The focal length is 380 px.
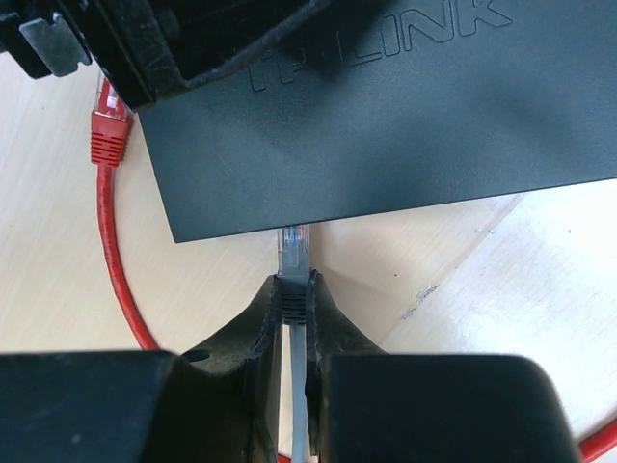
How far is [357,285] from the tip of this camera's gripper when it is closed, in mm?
23

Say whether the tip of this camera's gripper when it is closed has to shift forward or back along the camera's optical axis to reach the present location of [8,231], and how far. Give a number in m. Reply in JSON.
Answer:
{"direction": "forward", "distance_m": 0.038}

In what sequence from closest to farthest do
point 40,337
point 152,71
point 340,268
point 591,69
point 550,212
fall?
1. point 152,71
2. point 591,69
3. point 550,212
4. point 340,268
5. point 40,337

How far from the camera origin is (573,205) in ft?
0.41

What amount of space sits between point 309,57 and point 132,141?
84 mm

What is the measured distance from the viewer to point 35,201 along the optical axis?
178 millimetres

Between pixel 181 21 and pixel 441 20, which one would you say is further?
pixel 441 20

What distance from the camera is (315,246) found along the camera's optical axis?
14.9 cm

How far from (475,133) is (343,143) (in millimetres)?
40

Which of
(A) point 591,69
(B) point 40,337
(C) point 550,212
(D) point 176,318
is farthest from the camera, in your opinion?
(B) point 40,337

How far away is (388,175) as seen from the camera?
0.403 feet

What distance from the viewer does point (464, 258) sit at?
0.448 feet

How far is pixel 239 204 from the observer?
134 millimetres

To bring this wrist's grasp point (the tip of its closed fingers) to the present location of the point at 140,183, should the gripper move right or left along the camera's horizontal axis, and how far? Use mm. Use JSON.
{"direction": "left", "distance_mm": 66}

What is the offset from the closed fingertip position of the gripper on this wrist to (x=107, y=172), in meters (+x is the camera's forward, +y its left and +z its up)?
(0.003, 0.077, 0.044)

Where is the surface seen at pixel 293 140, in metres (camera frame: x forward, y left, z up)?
(0.125, 0.006, 0.031)

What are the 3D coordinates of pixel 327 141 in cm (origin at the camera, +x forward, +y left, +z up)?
(12.3, -0.5, 3.0)

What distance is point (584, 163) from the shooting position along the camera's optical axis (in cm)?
11.0

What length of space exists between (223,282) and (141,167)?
0.193 ft

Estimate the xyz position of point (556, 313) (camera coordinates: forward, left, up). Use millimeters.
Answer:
(133, -87, -28)

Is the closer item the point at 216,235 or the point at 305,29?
the point at 305,29

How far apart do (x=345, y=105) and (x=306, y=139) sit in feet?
0.05

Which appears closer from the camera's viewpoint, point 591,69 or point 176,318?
point 591,69

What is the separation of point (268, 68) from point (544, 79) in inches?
3.18

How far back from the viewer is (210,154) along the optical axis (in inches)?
5.16

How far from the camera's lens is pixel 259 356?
0.241ft

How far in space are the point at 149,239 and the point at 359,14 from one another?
0.400 feet
